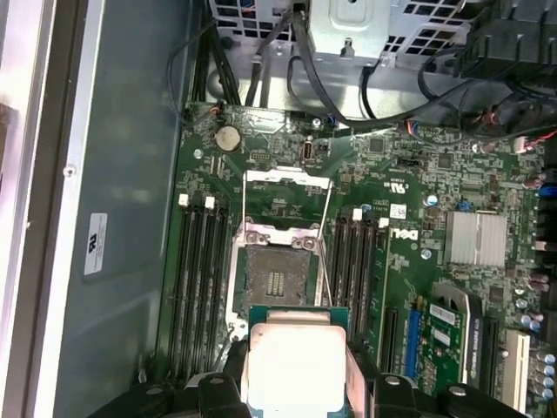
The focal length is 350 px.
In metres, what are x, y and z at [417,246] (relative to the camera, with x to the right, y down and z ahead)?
(0.115, 0.027, 0.283)

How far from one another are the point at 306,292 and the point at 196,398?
182 millimetres

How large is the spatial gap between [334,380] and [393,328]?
14.7cm

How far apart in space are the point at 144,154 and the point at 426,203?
0.218 meters

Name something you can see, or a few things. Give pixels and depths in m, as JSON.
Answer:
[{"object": "cpu", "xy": [296, 357], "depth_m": 0.149}, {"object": "socket", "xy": [277, 282], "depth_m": 0.278}]

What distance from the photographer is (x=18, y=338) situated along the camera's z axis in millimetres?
128

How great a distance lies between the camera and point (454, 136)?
28.8 cm

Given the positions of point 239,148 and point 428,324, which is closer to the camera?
point 428,324

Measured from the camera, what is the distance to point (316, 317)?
155mm

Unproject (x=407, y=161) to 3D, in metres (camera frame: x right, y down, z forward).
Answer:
(0.106, -0.042, 0.280)

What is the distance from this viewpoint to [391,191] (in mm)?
285

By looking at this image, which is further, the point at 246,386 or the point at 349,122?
the point at 349,122

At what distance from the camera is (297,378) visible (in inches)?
5.90

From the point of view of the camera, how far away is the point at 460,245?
0.894ft

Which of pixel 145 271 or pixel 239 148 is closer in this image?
pixel 145 271

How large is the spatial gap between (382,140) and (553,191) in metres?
0.143

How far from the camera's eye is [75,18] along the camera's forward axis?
134 mm

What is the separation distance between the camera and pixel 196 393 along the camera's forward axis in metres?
0.106
